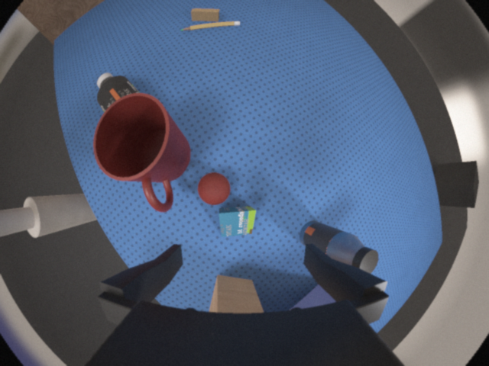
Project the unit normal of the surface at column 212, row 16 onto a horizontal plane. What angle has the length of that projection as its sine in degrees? ~90 degrees.
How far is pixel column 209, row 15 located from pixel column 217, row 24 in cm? ~3 cm.
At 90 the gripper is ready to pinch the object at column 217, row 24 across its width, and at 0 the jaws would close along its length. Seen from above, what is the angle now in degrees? ~11 degrees.
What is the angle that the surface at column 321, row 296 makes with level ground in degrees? ~90 degrees.
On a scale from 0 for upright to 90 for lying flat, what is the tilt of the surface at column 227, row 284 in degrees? ~0 degrees.
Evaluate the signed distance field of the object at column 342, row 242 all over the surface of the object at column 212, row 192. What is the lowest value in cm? ~13 cm.
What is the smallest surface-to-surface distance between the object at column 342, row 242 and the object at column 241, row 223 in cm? ~8 cm.
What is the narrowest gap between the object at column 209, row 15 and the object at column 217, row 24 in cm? ~1 cm.
